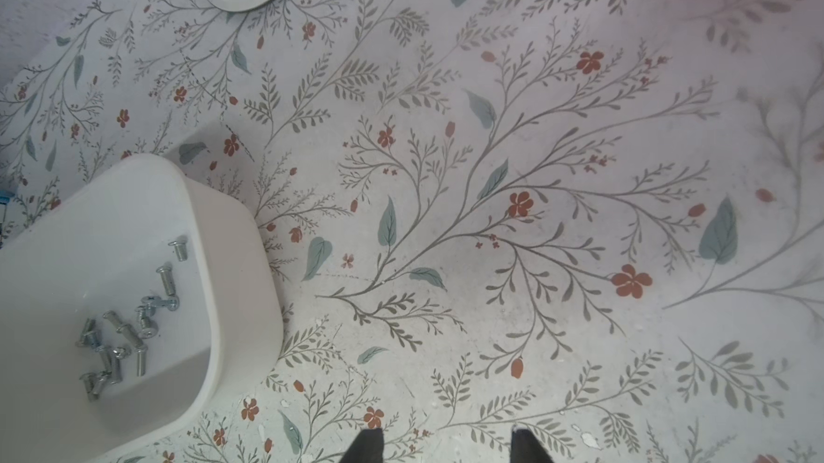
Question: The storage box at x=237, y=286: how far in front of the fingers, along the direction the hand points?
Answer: 0.105 meters.

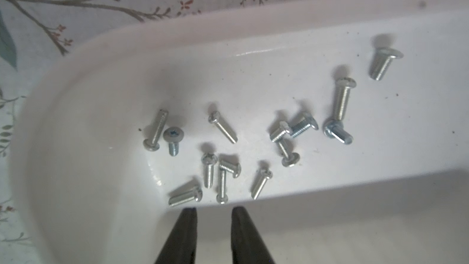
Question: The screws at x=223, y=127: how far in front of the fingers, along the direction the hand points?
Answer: 0.038 meters.

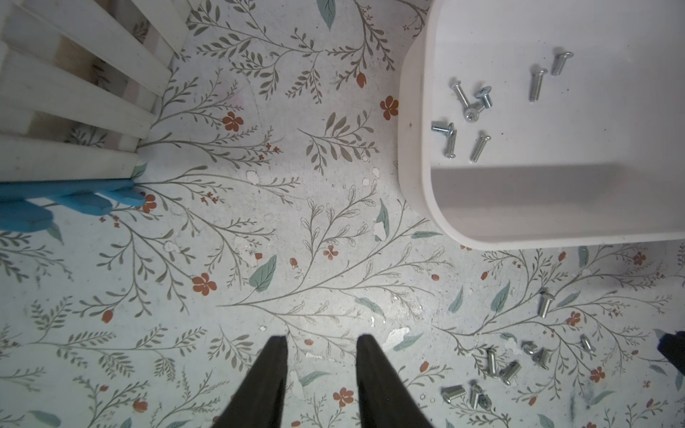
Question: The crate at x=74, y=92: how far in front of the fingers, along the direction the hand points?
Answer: 0.063 meters.

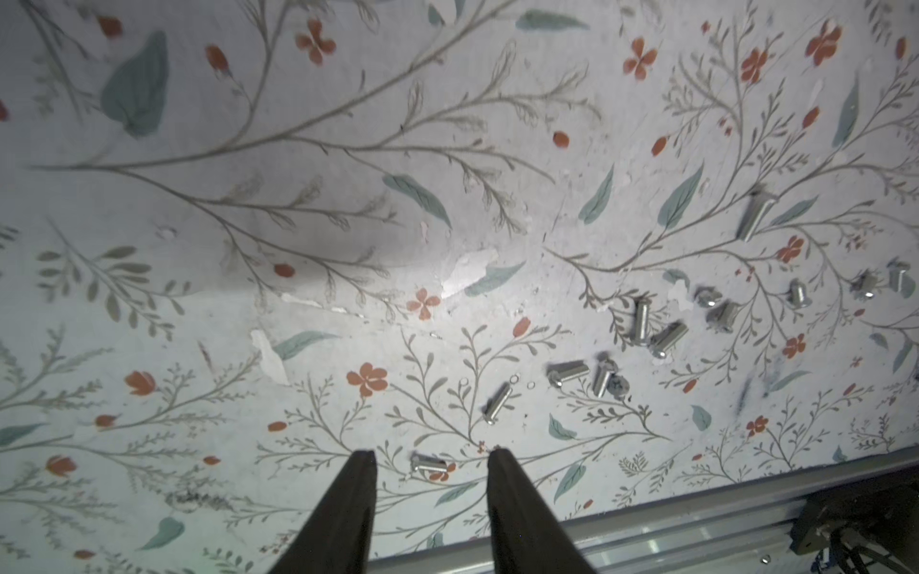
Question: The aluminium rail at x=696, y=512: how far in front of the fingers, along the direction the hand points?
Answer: 0.092 meters.

